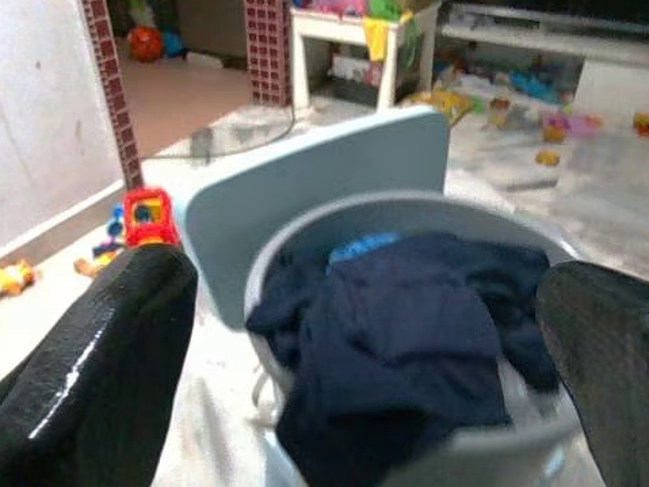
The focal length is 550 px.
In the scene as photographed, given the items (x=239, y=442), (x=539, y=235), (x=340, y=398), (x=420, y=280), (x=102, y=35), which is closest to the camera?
(x=340, y=398)

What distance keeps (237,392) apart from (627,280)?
3.603ft

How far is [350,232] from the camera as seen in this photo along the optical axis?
592mm

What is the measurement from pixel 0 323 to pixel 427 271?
3.835 feet

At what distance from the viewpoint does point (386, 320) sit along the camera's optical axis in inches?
16.05

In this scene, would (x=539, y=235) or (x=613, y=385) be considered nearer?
(x=613, y=385)

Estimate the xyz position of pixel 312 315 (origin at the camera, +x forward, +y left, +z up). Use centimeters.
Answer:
(41.5, 0.9, -5.4)

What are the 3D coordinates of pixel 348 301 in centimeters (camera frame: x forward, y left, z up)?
(42.8, -1.9, -4.5)

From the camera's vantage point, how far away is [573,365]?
9.0 cm

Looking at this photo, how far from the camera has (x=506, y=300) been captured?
491 millimetres

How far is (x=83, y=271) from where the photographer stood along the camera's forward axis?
140.6 cm

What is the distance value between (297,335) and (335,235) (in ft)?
0.64

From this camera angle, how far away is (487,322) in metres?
0.41

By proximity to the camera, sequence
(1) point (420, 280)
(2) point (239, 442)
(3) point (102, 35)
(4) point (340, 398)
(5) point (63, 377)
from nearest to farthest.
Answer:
(5) point (63, 377), (4) point (340, 398), (1) point (420, 280), (2) point (239, 442), (3) point (102, 35)

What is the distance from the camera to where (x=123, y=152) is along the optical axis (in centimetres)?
158.8

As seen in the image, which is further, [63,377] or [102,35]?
[102,35]

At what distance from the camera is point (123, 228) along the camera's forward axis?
57.79 inches

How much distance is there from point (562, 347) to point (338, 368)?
0.923ft

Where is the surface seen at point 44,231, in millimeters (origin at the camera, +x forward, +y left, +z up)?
(1434, 720, 31)

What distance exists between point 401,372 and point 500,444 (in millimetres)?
76

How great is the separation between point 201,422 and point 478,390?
0.81 metres

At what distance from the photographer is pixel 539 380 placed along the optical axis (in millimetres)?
428

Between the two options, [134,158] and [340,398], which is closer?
[340,398]
